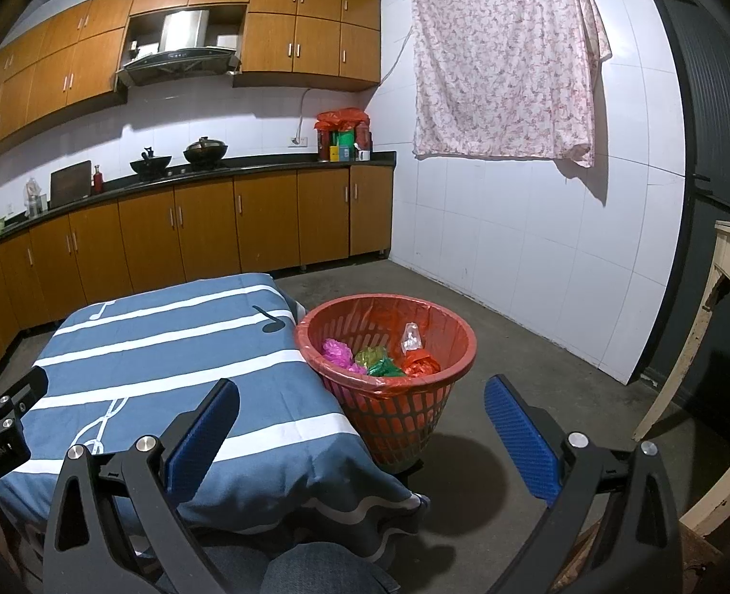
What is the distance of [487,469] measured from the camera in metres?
0.69

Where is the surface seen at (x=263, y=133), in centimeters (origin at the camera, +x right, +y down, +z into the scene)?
(-80.8, -130.4, 200.4)

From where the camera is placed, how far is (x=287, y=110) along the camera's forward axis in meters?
2.02

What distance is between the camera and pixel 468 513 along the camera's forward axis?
0.57 meters

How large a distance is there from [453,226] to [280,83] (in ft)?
5.70

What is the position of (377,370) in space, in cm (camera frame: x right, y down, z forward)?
(1.9, 11.3, 44.5)

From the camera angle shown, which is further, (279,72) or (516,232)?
(279,72)

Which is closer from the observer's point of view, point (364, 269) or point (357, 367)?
point (357, 367)

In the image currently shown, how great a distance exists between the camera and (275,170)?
5.511 ft

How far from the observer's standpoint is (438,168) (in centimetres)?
170.9

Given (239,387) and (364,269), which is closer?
(239,387)

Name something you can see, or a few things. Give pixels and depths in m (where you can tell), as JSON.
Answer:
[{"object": "floral cloth", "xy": [502, 74], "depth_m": 1.087}, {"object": "pale wooden table leg", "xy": [689, 347]}, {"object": "red plastic basket", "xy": [387, 380], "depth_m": 0.339}]

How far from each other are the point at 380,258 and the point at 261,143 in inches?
54.10

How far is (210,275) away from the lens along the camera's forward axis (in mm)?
1719

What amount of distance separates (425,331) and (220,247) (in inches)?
61.69

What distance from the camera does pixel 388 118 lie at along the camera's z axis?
1.99 metres

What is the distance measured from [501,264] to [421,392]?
1.35 m

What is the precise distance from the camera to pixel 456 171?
1.59 m
